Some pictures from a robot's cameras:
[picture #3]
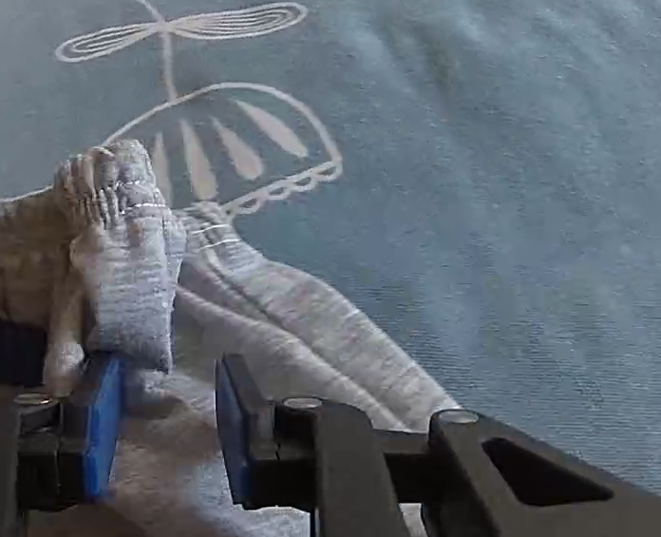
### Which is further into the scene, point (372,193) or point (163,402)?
The farther one is point (372,193).

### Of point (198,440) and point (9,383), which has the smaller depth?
Going with point (198,440).

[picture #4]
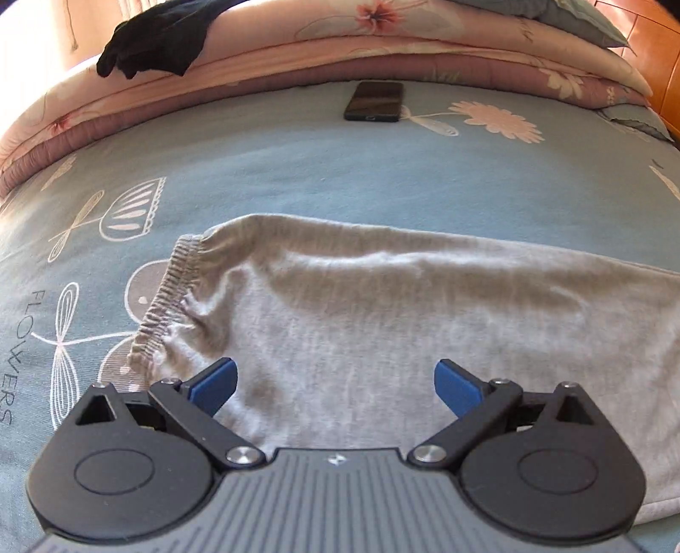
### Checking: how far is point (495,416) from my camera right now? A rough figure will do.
Its depth is about 70mm.

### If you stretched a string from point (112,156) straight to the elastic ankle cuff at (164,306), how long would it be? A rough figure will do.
411mm or so.

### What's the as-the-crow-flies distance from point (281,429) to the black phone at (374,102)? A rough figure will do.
roughly 437mm

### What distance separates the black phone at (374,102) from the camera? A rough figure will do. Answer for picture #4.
Roughly 407mm from the viewpoint.

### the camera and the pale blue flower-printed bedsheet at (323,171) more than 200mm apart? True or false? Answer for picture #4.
True

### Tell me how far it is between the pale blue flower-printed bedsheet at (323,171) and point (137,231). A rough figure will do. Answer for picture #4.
Looks like 190mm.

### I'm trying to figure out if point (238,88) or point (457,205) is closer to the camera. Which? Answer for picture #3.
Point (457,205) sits closer.

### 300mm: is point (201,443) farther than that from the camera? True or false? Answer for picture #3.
False

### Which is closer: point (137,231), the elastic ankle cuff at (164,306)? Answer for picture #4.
The elastic ankle cuff at (164,306), it seems.

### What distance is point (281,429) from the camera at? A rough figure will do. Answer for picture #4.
Estimated at 152mm.

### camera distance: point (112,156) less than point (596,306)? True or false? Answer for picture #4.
False

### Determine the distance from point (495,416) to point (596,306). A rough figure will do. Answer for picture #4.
Around 192mm.

